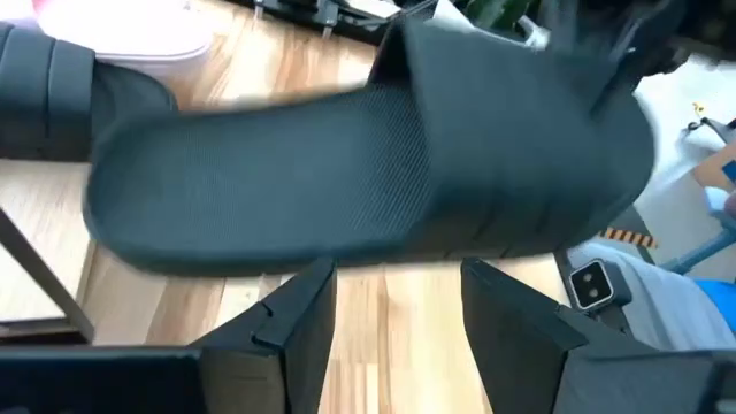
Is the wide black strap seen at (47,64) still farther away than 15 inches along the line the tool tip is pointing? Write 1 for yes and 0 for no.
0
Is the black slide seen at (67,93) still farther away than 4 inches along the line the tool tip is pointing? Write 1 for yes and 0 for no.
1
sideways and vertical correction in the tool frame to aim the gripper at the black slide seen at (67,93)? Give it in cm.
22.1 centimetres left and 4.4 centimetres up
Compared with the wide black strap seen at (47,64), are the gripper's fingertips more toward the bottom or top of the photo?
bottom
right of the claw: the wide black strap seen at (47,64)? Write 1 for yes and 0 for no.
0
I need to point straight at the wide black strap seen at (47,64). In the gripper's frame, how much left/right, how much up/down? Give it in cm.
23.5 centimetres left and 6.3 centimetres up
